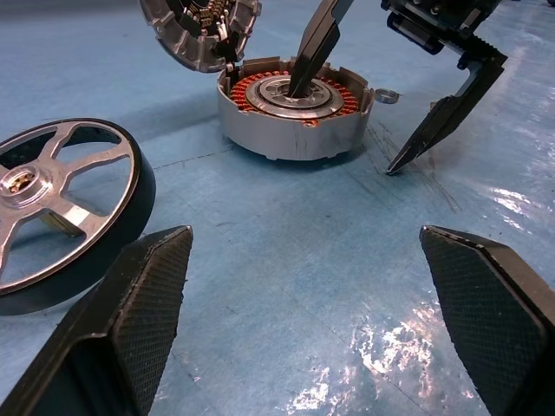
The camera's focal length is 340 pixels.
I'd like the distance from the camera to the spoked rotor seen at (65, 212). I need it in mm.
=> Roughly 120 millimeters from the viewpoint.
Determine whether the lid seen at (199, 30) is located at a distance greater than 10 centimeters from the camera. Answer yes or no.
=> Yes.
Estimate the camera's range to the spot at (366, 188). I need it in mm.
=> Roughly 191 millimeters.
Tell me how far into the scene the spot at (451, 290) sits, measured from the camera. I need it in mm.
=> 88 millimeters.
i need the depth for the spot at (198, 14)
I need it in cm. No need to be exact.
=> Its depth is about 19 centimeters.
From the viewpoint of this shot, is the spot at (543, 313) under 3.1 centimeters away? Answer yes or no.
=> No.
